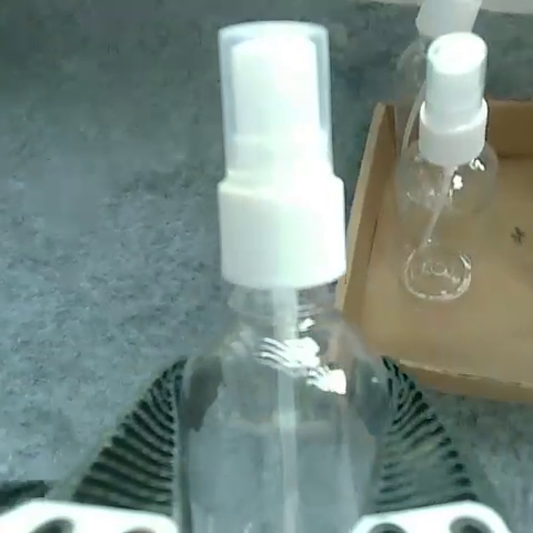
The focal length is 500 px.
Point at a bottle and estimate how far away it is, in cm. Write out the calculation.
Pixel: (444, 177)
Edge pixels: (396, 166), (496, 166)
Apparent size = 496 − 396 = 100 px
Actual size ≈ 3.9 cm
Distance from the camera = focal length × actual size ÷ apparent size = 500 × 3.9 ÷ 100 = 19.5 cm
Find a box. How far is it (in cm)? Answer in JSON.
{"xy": [496, 343], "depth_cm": 24.4}
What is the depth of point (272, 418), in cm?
9.0
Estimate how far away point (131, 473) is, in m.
0.082
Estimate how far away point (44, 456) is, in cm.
26.2
